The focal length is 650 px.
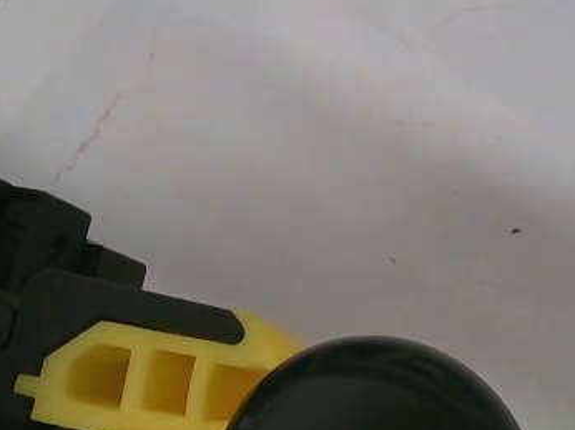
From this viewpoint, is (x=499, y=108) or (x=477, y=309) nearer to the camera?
(x=477, y=309)

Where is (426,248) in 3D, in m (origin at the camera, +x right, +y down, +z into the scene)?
(0.062, 0.015, 0.290)

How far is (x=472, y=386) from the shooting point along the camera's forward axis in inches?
3.81

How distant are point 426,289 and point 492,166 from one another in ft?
0.21

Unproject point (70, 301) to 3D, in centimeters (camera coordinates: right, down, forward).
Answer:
(-3.8, 1.5, 11.5)

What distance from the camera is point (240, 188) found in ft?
1.15

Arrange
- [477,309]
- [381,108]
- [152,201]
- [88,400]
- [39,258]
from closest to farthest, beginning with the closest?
[88,400], [39,258], [477,309], [381,108], [152,201]

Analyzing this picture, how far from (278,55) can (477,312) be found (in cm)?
19.5

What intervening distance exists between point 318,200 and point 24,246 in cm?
19.6

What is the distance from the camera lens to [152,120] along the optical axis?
0.40 meters

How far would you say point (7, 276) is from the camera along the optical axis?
14.3 centimetres

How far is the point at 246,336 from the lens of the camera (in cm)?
11.5

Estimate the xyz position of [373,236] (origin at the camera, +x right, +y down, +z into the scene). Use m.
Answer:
(0.040, 0.010, 0.304)

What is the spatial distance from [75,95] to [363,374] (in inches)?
15.44

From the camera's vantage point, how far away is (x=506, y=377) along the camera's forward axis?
251mm

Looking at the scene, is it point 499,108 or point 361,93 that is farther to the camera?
point 361,93

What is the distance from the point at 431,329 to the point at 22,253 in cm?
18.0

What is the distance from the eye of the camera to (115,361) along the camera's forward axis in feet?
0.39

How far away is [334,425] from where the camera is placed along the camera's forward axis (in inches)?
3.61

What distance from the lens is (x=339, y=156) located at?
332 millimetres

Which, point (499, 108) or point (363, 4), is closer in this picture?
point (499, 108)

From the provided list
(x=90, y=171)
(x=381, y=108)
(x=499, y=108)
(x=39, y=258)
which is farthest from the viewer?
(x=90, y=171)

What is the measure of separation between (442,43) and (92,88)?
23.1 centimetres
